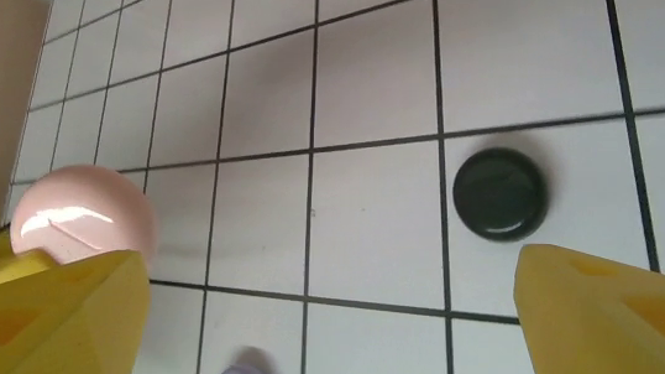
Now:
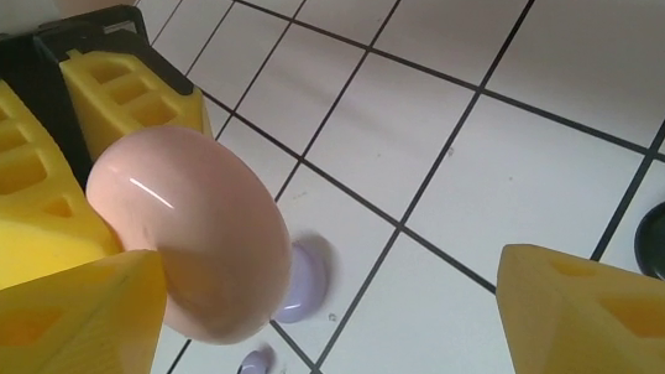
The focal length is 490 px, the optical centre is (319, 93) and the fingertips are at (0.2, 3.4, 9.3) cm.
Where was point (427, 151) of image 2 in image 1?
[296, 222]
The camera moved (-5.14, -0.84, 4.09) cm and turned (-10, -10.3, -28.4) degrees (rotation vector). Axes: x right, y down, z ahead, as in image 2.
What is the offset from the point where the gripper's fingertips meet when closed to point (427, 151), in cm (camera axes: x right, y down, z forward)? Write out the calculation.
In image 1: (296, 222)
Lens distortion: small
Corrected for the turn = (296, 222) rotated by (10, 10.3, 28.4) degrees = (344, 132)
Disparity in x = 344 - 427 = -83 px
Pixels from centre = 344 - 319 = 25 px
Depth = (focal length * move right - pixels from centre * move ahead) / disparity = (490 * (-5.14) - 25 * 4.09) / (-83) = (-2518.6 - 102.25) / (-83) = -2620.85 / (-83) = 31.6 cm
Right of the camera = (x - centre x) * depth / focal length = (427 - 319) * 31.6 / 490 = 7.0 cm
Down from the camera = (y - centre y) * depth / focal length = (151 - 93) * 31.6 / 490 = 3.7 cm
Offset = (right, down, depth) - fingertips = (7.0, 3.7, 31.6) - (0.2, 3.4, 9.3) = (6.8, 0.3, 22.3) cm
Between the fingers? no
